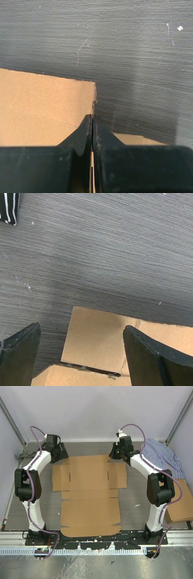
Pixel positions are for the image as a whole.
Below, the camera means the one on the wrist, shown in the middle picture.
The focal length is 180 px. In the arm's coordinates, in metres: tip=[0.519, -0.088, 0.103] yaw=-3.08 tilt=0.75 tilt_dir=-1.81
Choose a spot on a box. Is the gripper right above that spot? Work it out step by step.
Box: at (97, 341)
Spot straight below the gripper: (79, 325)
Offset right in the image: about 0.016 m
Offset up in the image: about -0.015 m
Image right, in the arm's axes = (cos(yaw), sin(yaw)) = (cos(-3.08), sin(-3.08)) = (-0.998, -0.062)
Image up, in the arm's axes = (-sin(yaw), cos(yaw)) = (0.062, -0.998)
Move = offset right * image right + offset up * image up = 0.016 * (-0.998, -0.062) + (-0.015) * (0.062, -0.998) = (-0.017, 0.014) m
Target = tip + move = (0.519, -0.088) + (-0.017, 0.014) = (0.502, -0.074) m
Length of the move = sqrt((-0.017)^2 + 0.014^2) = 0.022 m
Lined up (within 0.02 m)? 0.022 >= 0.02, so no
